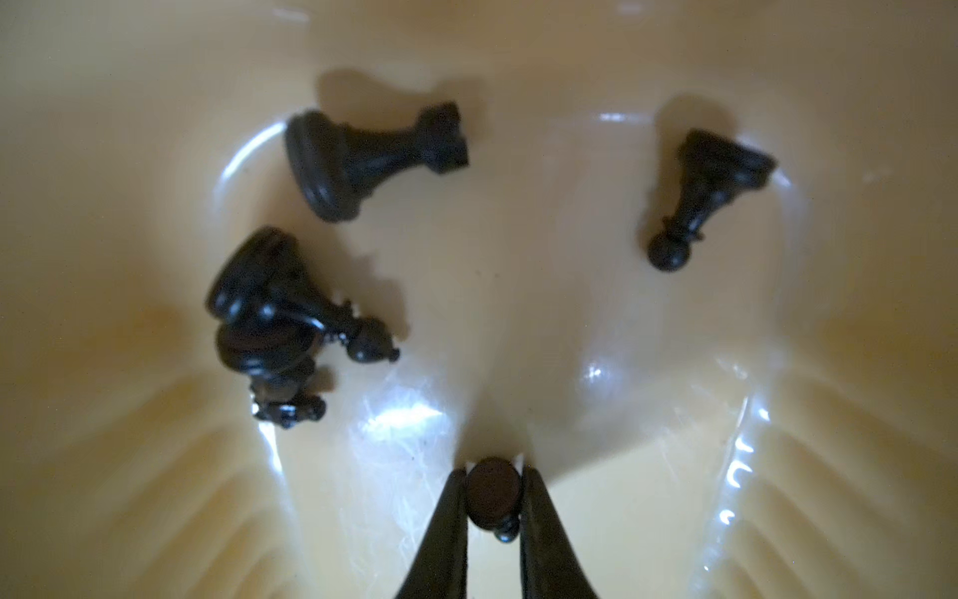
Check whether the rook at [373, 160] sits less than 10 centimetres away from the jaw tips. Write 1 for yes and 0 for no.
1
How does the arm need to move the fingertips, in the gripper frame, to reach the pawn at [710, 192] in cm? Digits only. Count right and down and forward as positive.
(4.2, -7.5, 0.3)
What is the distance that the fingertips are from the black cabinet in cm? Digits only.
Not in the image
